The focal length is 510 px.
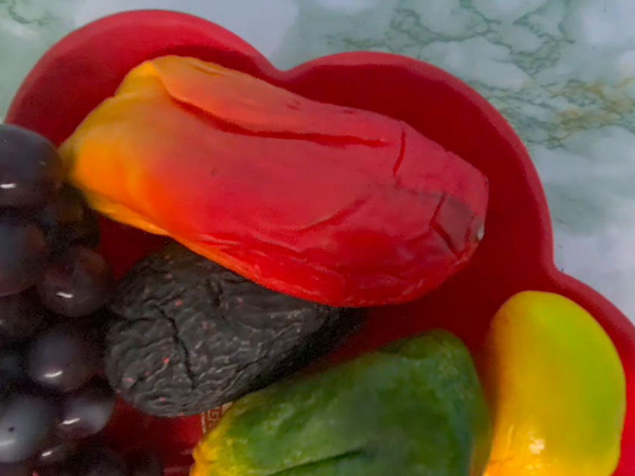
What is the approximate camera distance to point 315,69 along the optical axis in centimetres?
13.5

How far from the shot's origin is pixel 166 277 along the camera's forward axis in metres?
0.155

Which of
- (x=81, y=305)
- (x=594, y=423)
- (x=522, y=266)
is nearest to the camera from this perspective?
(x=594, y=423)

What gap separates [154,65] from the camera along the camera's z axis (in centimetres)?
14.7

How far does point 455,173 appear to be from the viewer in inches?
4.14

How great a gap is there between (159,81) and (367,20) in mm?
79

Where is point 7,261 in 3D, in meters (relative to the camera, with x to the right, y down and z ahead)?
(-0.069, 0.005, 0.129)

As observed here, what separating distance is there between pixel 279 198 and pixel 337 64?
0.150ft

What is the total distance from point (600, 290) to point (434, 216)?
103 mm

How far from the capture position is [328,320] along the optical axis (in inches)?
5.97

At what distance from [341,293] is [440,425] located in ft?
0.114

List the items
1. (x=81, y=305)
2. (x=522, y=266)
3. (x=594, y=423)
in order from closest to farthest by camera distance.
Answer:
(x=594, y=423) < (x=522, y=266) < (x=81, y=305)

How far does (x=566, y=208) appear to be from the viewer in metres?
0.168

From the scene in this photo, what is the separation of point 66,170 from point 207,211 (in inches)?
1.95

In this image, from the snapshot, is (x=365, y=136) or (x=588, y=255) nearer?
(x=365, y=136)

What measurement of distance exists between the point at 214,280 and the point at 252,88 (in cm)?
5.3

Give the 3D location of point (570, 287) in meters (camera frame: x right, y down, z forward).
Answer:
(0.066, 0.012, 0.123)

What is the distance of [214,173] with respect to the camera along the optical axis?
4.53 inches

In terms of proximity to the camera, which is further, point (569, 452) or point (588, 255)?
point (588, 255)

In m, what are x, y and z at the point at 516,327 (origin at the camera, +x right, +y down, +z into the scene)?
(0.049, 0.020, 0.117)

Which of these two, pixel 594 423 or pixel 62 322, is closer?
pixel 594 423

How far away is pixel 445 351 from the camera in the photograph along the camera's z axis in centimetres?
11.2

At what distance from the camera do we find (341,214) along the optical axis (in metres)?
0.103
